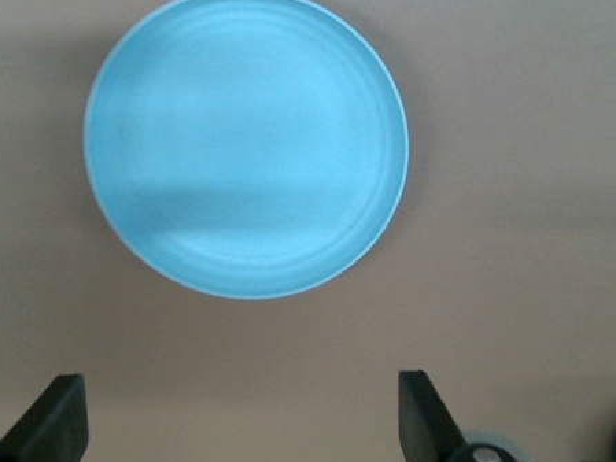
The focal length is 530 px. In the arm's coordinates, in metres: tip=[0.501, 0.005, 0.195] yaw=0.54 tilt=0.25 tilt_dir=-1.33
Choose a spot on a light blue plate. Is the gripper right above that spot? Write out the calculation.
Light blue plate: pixel (246, 125)
Spot straight below the gripper: (282, 173)
Error right in the image ≈ -0.023 m
Error up in the image ≈ 0.031 m
Image right, in the arm's axes = (cos(yaw), sin(yaw)) = (cos(0.54), sin(0.54)) = (0.858, 0.514)
Image up, in the arm's axes = (-sin(yaw), cos(yaw)) = (-0.514, 0.858)
Move = error right * image right + error up * image up = -0.023 * (0.858, 0.514) + 0.031 * (-0.514, 0.858) = (-0.036, 0.015) m
Target = tip + move = (0.501, 0.005) + (-0.036, 0.015) = (0.465, 0.020) m
Length of the move = sqrt((-0.036)^2 + 0.015^2) = 0.039 m
Lined up (within 0.02 m)? 0.039 >= 0.02, so no
